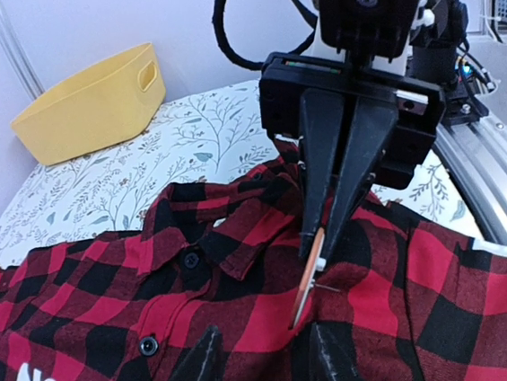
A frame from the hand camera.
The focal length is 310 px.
### Would a 50 centimetres forward shift leave the gripper's fingertips beyond the yellow bin at (98, 110)? True or false?
true

### In the photo, is the yellow bin at (98, 110) further right or further left than the clothing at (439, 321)?
left

### Is the clothing a place that the yellow bin at (98, 110) reaches by moving closer to the camera or farther from the camera?
closer

### Tell me whether the clothing needs to go down or up in the image to reach the yellow bin at (98, 110).
up

